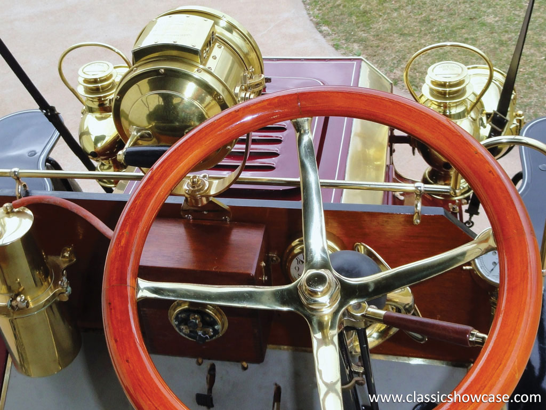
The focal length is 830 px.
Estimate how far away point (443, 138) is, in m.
0.870
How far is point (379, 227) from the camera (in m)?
1.051
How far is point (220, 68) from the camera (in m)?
1.081
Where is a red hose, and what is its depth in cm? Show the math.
Pixel: (68, 207)
Edges: (16, 199), (112, 231)
Apparent size = √((112 - 16)² + (231 - 199)²) = 101 px
Real size ≈ 12.8 cm
Distance = focal length · real size / apparent size = 830 · 12.8 / 101 = 105.2 cm
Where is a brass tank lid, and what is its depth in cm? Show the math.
Pixel: (447, 82)
Edges: (425, 83), (470, 81)
Apparent size = √((470 - 425)² + (83 - 81)²) = 45 px
Real size ≈ 6.8 cm
Distance = focal length · real size / apparent size = 830 · 6.8 / 45 = 125.4 cm
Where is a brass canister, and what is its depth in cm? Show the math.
Pixel: (186, 77)
Edges: (120, 136), (242, 26)
Apparent size = √((242 - 120)² + (136 - 26)²) = 164 px
Real size ≈ 20.9 cm
Distance = focal length · real size / apparent size = 830 · 20.9 / 164 = 105.8 cm
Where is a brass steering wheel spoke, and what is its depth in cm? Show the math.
Pixel: (221, 294)
Edges: (136, 290), (298, 298)
Apparent size = √((298 - 136)² + (298 - 290)²) = 162 px
Real size ≈ 17.0 cm
Distance = focal length · real size / apparent size = 830 · 17.0 / 162 = 87.1 cm
